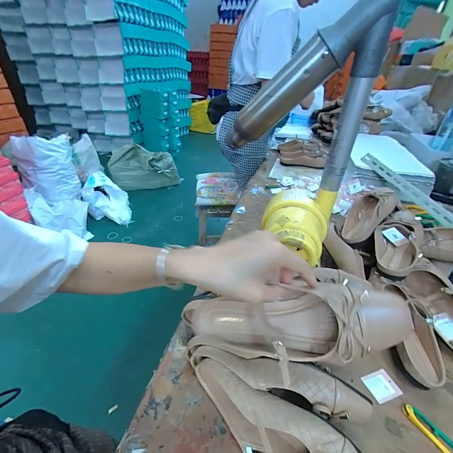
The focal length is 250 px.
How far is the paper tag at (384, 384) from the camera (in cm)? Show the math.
Edges: (371, 372), (392, 400)
Physical span parallel to the image plane ≈ 5.5 cm
Apparent span = √((392 - 371)² + (400 - 372)²) = 35 px
Distance from the camera = focal length · physical span / apparent span = 250 · 5.5 / 35 = 39.3 cm
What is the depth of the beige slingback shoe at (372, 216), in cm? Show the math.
Edges: (389, 189), (343, 240)
Physical span parallel to the image plane ≈ 17.1 cm
Apparent span = √((389 - 343)² + (240 - 189)²) = 69 px
Distance from the camera = focal length · physical span / apparent span = 250 · 17.1 / 69 = 62.0 cm
